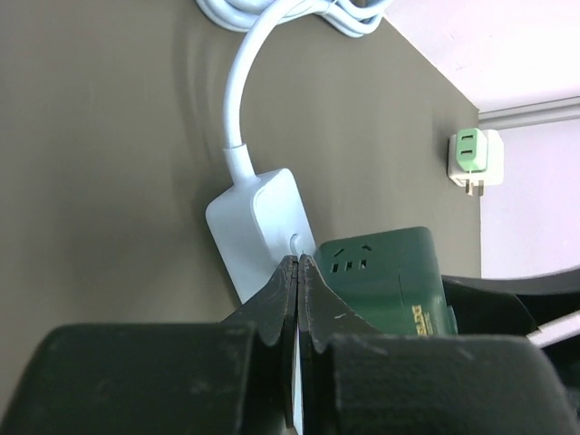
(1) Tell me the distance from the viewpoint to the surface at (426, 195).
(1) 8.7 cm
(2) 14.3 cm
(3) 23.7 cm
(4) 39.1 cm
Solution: 4
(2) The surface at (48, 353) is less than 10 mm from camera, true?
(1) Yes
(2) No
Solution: 2
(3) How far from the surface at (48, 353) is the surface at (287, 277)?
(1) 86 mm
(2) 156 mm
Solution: 1
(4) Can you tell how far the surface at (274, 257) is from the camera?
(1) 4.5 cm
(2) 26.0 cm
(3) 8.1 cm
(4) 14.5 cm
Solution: 4
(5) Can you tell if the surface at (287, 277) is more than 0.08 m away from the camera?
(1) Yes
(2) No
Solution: 1
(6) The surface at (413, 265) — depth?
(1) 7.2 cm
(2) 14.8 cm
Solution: 2
